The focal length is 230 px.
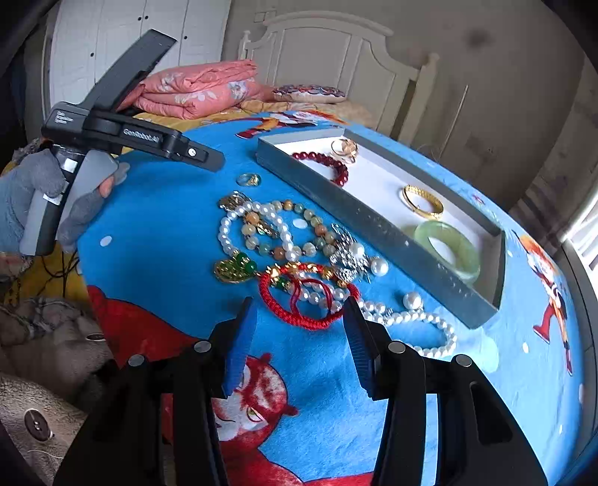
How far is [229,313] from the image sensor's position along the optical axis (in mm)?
131

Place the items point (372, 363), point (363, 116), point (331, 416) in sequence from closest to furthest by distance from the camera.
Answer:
point (372, 363) < point (331, 416) < point (363, 116)

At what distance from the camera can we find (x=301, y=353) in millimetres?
121

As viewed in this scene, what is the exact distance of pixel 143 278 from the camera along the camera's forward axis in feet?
0.44

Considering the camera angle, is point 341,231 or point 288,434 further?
point 341,231

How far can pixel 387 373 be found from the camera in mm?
68

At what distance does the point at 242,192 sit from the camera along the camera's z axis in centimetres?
21.9

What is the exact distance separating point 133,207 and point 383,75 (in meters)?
1.29

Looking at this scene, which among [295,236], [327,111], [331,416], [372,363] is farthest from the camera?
[327,111]

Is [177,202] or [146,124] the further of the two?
[177,202]

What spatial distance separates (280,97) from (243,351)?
3.908ft

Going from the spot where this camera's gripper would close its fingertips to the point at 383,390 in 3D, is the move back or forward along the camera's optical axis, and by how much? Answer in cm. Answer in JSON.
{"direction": "back", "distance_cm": 6.5}

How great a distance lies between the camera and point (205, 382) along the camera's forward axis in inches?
2.39

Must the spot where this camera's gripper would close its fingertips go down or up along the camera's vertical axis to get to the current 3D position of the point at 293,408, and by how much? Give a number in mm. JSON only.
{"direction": "down", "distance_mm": 47}

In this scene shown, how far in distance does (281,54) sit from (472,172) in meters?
1.45

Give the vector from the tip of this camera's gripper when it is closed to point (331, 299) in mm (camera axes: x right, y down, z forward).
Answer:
(18, -4, 13)

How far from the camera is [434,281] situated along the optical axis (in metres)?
0.16

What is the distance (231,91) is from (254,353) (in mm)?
1254

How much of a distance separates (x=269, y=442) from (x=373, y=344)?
74 mm

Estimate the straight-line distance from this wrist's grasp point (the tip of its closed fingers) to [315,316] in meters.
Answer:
0.01

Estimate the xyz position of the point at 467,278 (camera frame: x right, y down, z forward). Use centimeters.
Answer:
(14.3, 2.6, 15.9)

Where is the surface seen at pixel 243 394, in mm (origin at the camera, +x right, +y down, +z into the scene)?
(-29, 76, 99)

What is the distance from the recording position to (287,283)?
14.7cm

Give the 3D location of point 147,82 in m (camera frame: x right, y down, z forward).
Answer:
(-0.866, -0.932, 0.824)

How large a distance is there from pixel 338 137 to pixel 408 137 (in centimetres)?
92.2

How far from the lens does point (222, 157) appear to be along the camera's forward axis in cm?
18.5
